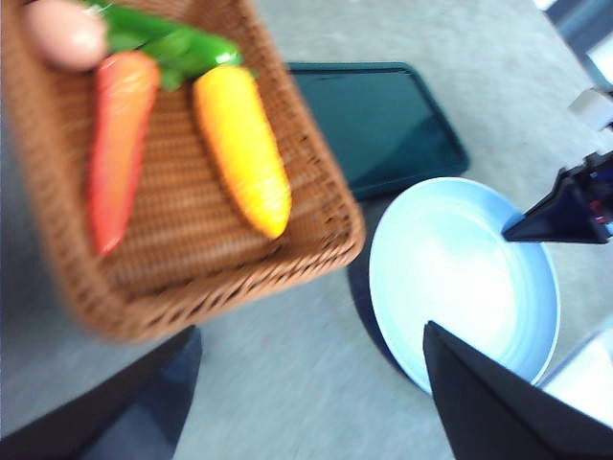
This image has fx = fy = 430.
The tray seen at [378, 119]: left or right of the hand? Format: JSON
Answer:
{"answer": "right"}
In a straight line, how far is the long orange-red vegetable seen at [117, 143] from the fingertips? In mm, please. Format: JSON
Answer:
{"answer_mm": 224}
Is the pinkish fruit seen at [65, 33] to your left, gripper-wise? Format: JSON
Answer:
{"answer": true}
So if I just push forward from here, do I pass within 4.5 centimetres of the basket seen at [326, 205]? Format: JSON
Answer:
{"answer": true}
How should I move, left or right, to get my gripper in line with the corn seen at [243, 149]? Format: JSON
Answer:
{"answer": "left"}
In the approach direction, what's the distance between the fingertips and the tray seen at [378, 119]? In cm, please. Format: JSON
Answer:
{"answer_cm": 40.4}
